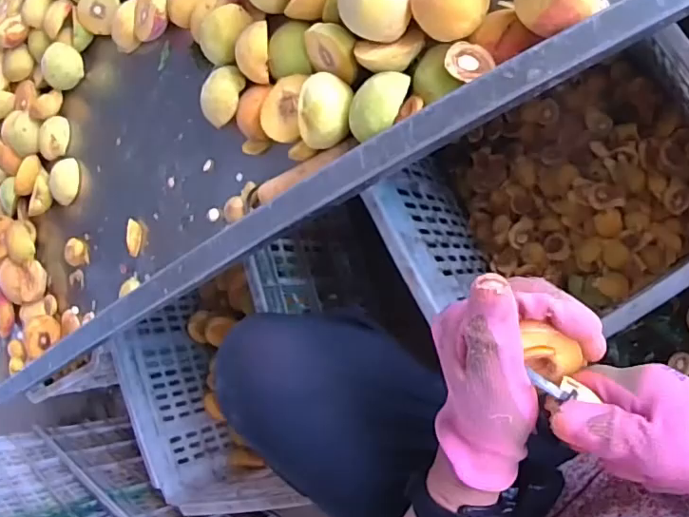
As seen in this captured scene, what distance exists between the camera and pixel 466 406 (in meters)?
0.328

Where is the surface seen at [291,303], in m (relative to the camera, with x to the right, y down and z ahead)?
(-0.071, 0.059, 0.768)

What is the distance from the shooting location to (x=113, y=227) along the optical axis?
2.204 feet

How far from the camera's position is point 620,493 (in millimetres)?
344

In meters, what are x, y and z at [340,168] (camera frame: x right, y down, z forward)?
(-0.003, -0.066, 0.435)

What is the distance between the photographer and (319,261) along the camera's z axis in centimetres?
85.4

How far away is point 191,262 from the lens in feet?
1.707

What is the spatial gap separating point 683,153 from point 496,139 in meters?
0.276

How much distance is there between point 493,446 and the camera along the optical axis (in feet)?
1.085

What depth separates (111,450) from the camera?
3.672 ft

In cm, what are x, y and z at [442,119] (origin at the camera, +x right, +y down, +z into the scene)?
(6.6, -9.5, 39.0)

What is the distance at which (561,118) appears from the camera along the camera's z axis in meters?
0.736

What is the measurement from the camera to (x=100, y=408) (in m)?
1.391
